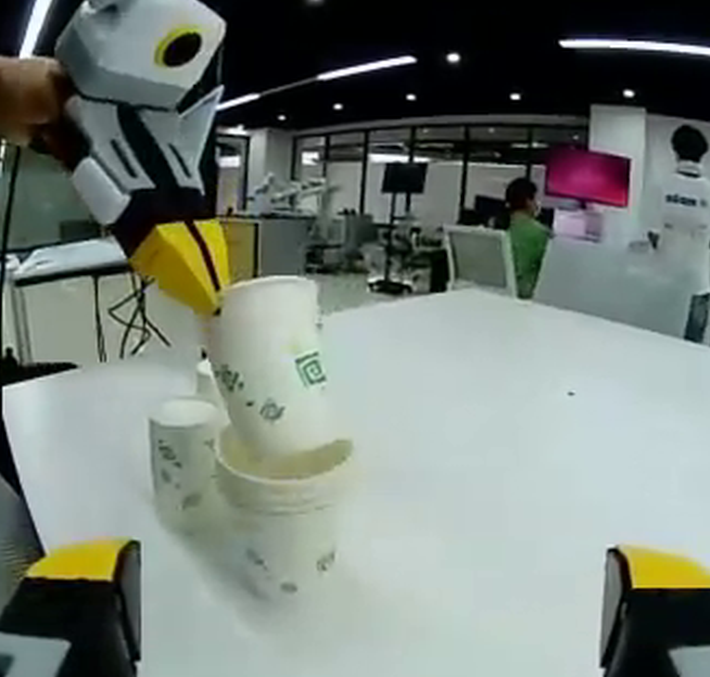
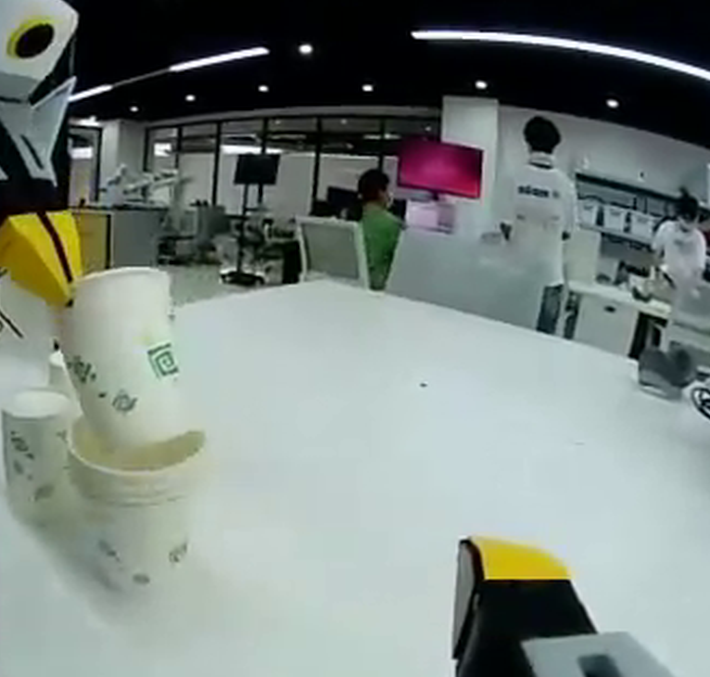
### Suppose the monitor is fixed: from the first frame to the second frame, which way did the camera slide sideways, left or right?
right

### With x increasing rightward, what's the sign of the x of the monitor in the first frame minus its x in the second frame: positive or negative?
positive

